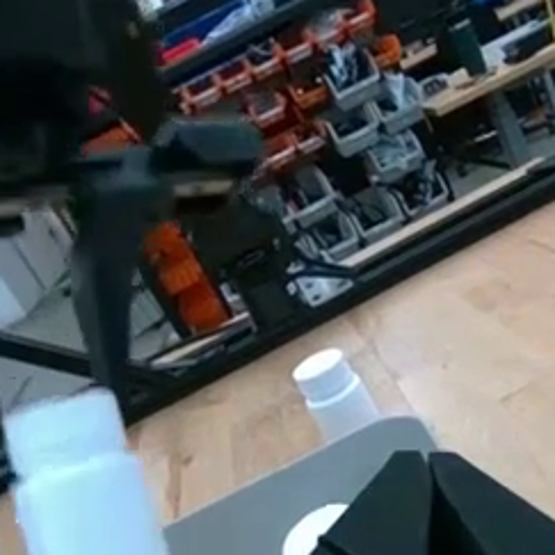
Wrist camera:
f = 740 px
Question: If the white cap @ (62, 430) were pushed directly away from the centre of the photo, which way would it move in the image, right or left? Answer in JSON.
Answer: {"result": "left"}

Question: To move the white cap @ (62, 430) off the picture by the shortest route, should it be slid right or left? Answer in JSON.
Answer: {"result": "left"}

